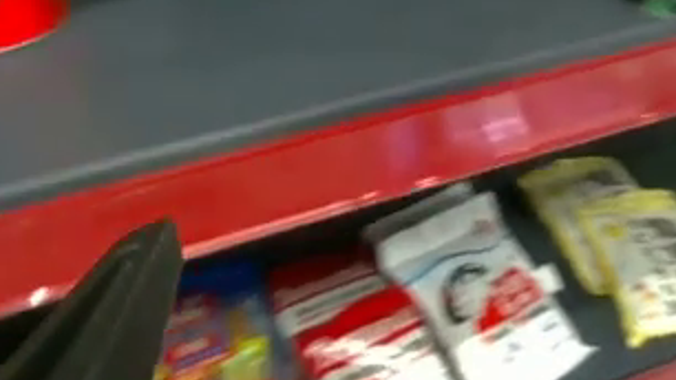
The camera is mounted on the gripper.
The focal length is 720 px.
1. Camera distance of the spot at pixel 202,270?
Approximately 30 inches.
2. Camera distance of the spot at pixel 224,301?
Approximately 29 inches.
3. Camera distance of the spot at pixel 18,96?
Approximately 15 inches.
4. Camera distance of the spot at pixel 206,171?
Approximately 13 inches.
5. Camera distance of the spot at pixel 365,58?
Approximately 14 inches.
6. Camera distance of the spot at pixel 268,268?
Approximately 32 inches.
